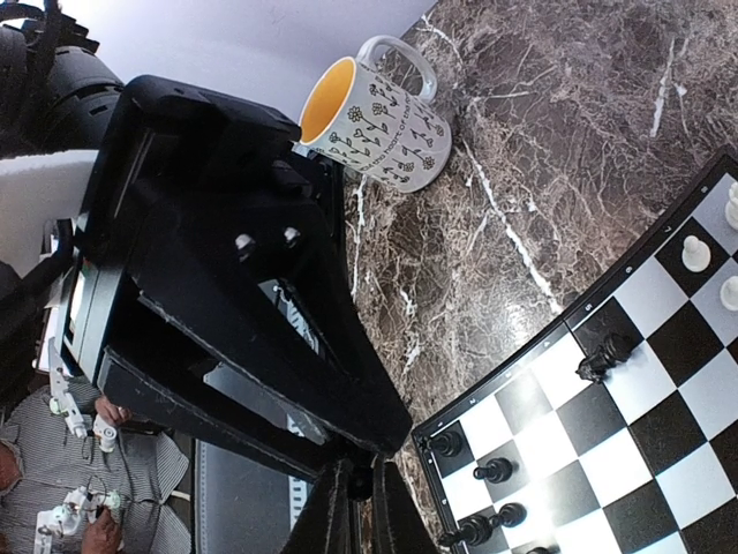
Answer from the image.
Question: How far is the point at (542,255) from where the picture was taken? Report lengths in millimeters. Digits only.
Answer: 248

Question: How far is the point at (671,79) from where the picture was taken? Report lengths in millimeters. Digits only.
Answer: 183

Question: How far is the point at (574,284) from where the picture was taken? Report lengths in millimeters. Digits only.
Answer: 223

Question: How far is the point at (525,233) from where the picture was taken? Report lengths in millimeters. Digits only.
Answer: 264

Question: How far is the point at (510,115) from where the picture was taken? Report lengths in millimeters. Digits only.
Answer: 298

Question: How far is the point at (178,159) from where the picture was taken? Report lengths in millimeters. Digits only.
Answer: 89

